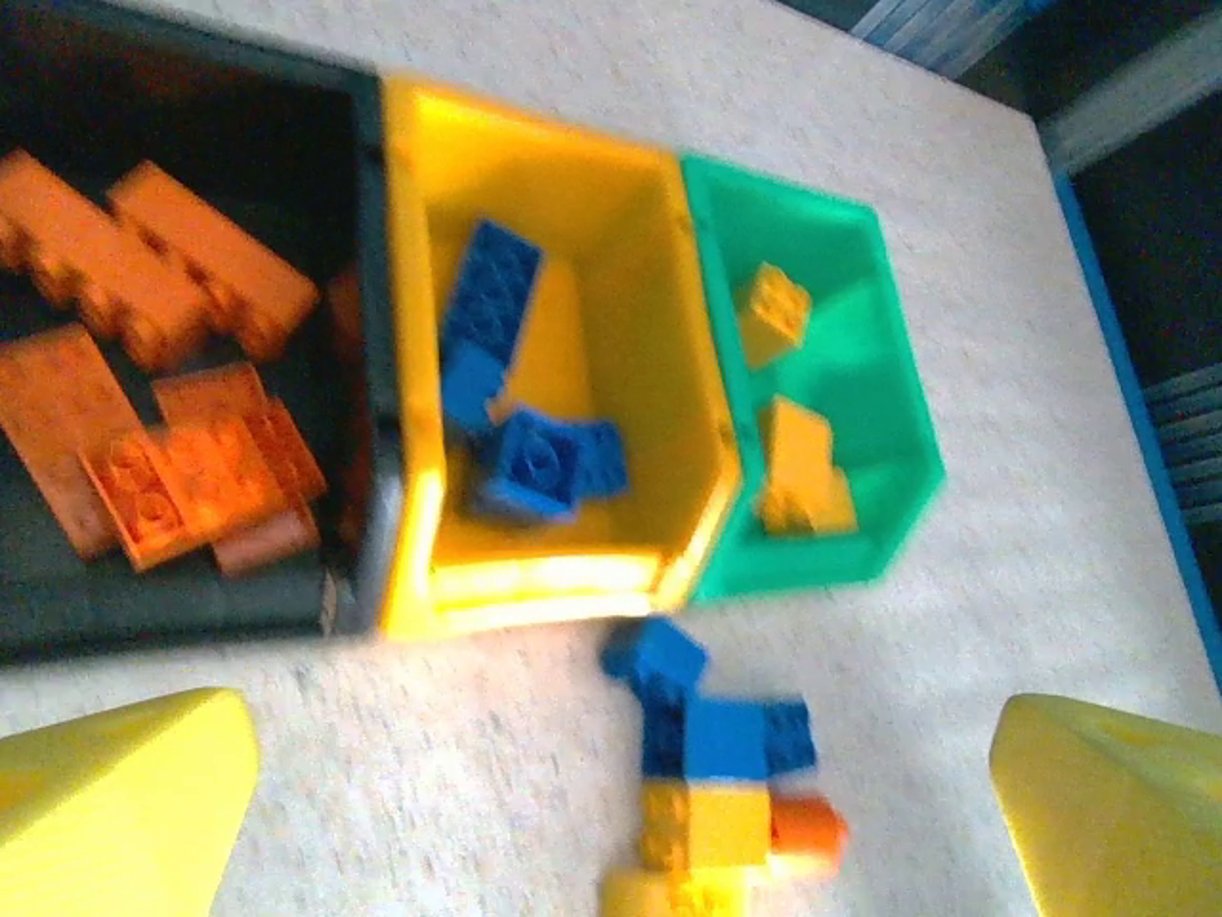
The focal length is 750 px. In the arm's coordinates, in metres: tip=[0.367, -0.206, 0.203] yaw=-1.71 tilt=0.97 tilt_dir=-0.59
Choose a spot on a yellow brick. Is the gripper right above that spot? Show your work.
Yellow brick: at (697, 826)
Going straight down, the gripper lands at: (317, 735)
Gap right in the image ≈ 0.132 m
Gap up in the image ≈ -0.030 m
Image right, in the arm's axes = (cos(yaw), sin(yaw)) = (cos(-1.71), sin(-1.71)) = (-0.139, -0.990)
Image up, in the arm's axes = (-sin(yaw), cos(yaw)) = (0.990, -0.139)
Move = gap right × image right + gap up × image up = 0.132 × (-0.139, -0.990) + (-0.030) × (0.990, -0.139) = (-0.048, -0.127) m
Goal = tip + move = (0.367, -0.206) + (-0.048, -0.127) = (0.319, -0.333) m
Distance to move = √((-0.048)² + (-0.127)²) = 0.136 m
Lined up (within 0.02 m)? 0.136 ≥ 0.02, so no
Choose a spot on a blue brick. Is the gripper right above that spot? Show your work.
Blue brick: at (489, 297)
Going straight down, the gripper lands at: (317, 735)
Gap right in the image ≈ 0.039 m
Gap up in the image ≈ 0.169 m
Image right, in the arm's axes = (cos(yaw), sin(yaw)) = (cos(-1.71), sin(-1.71)) = (-0.139, -0.990)
Image up, in the arm's axes = (-sin(yaw), cos(yaw)) = (0.990, -0.139)
Move = gap right × image right + gap up × image up = 0.039 × (-0.139, -0.990) + 0.169 × (0.990, -0.139) = (0.162, -0.062) m
Goal = tip + move = (0.367, -0.206) + (0.162, -0.062) = (0.529, -0.268) m
Distance to move = √(0.162² + (-0.062)²) = 0.173 m
Lined up (within 0.02 m)? 0.173 ≥ 0.02, so no
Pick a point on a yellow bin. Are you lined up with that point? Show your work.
Yellow bin: at (617, 342)
Going straight down, the gripper lands at: (317, 735)
Gap right in the image ≈ 0.097 m
Gap up in the image ≈ 0.161 m
Image right, in the arm's axes = (cos(yaw), sin(yaw)) = (cos(-1.71), sin(-1.71)) = (-0.139, -0.990)
Image up, in the arm's axes = (-sin(yaw), cos(yaw)) = (0.990, -0.139)
Move = gap right × image right + gap up × image up = 0.097 × (-0.139, -0.990) + 0.161 × (0.990, -0.139) = (0.146, -0.118) m
Goal = tip + move = (0.367, -0.206) + (0.146, -0.118) = (0.513, -0.324) m
Distance to move = √(0.146² + (-0.118)²) = 0.188 m
Lined up (within 0.02 m)? 0.188 ≥ 0.02, so no
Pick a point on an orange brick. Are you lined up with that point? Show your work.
Orange brick: at (52, 421)
Going straight down, the gripper lands at: (317, 735)
Gap right in the image ≈ -0.091 m
Gap up in the image ≈ 0.085 m
Image right, in the arm's axes = (cos(yaw), sin(yaw)) = (cos(-1.71), sin(-1.71)) = (-0.139, -0.990)
Image up, in the arm's axes = (-sin(yaw), cos(yaw)) = (0.990, -0.139)
Move = gap right × image right + gap up × image up = -0.091 × (-0.139, -0.990) + 0.085 × (0.990, -0.139) = (0.097, 0.078) m
Goal = tip + move = (0.367, -0.206) + (0.097, 0.078) = (0.464, -0.128) m
Distance to move = √(0.097² + 0.078²) = 0.124 m
Lined up (within 0.02 m)? 0.124 ≥ 0.02, so no
